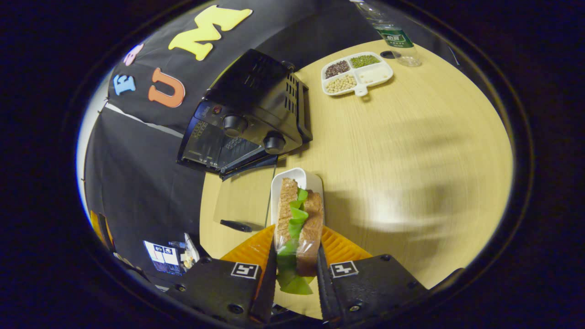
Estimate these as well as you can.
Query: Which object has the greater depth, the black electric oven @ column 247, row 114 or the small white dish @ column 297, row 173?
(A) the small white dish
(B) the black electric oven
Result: A
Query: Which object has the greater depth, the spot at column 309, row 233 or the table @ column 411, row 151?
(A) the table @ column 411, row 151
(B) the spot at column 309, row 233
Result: A
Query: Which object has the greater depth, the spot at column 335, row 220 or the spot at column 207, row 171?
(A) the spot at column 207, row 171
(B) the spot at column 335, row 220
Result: A
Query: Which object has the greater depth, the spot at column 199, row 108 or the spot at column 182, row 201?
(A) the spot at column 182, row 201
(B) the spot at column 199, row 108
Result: A
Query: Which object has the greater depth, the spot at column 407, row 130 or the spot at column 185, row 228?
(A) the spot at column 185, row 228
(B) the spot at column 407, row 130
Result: A
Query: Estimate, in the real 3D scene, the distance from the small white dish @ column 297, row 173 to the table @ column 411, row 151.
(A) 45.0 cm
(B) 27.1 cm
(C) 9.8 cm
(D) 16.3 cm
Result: D
